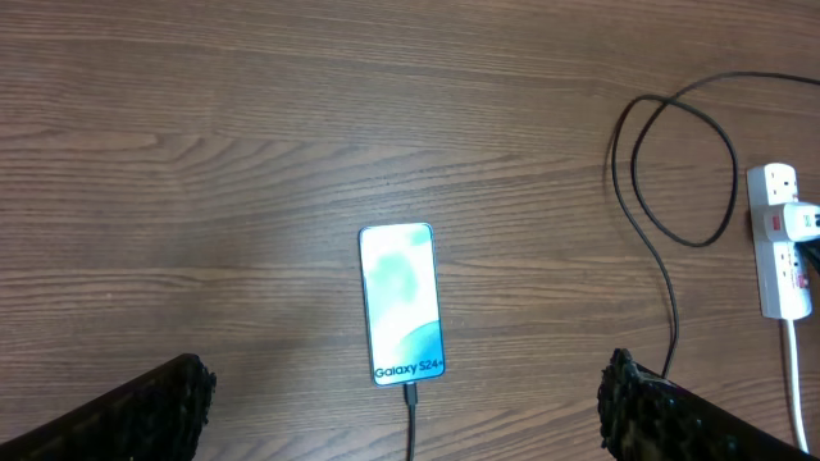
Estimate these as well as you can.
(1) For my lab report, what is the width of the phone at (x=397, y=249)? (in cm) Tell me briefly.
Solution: Maybe 7.5cm.
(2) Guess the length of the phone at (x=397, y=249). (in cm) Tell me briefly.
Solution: I'd guess 15.7cm.
